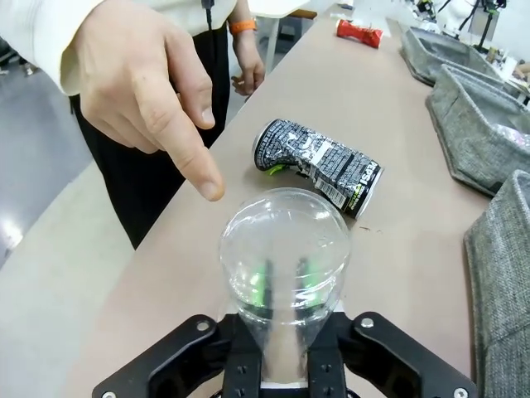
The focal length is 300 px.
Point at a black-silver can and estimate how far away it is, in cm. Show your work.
Position in the image: (319, 161)
Opposite edges: (258, 134), (372, 193)
Size in pixels = sqrt((372 - 258)**2 + (193 - 134)**2) = 128 px
Actual size ~ 10.8 cm
Depth = focal length * actual size / size in pixels = 300 * 10.8 / 128 = 25.3 cm
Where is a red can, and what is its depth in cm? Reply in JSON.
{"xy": [358, 33], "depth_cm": 68.0}
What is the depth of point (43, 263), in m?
1.05
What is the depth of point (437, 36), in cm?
67.7
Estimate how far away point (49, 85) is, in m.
2.10
